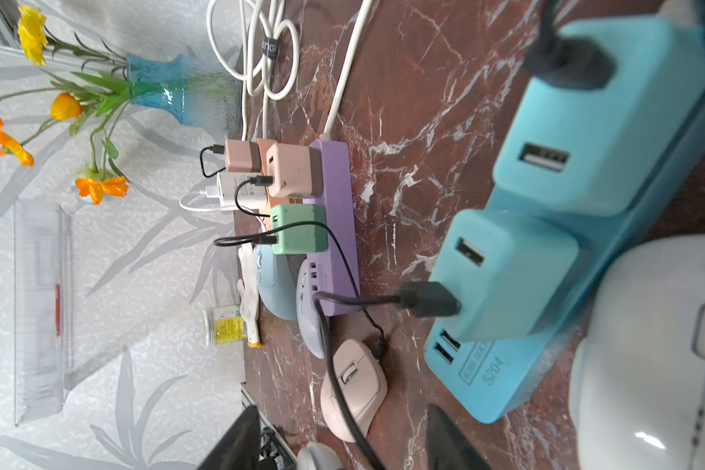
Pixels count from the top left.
1. In the camera on the hand, the white mouse located at [662, 403] is how much up or down from the gripper center line?
0.4 inches up
2. From the TCP, which is closer: the teal charger located at [504, 269] or the purple power strip located at [331, 279]?
The teal charger
3. Find the left/right offset of the white mouse located at [662, 403] relative to the tips of the gripper.
3.9 inches right
4. hand lined up w/ the teal power strip located at [492, 373] to within 2 inches?
No
5. Would a 0.8 inches advance of the TCP along its approach vector fall short of the teal power strip located at [492, 373]?
Yes
